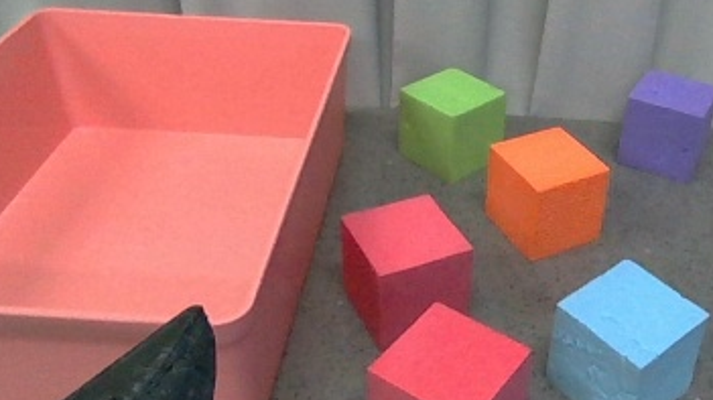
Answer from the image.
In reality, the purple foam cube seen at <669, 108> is 66 mm wide.
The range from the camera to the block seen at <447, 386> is 382 mm.
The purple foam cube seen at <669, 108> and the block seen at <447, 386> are 337 mm apart.
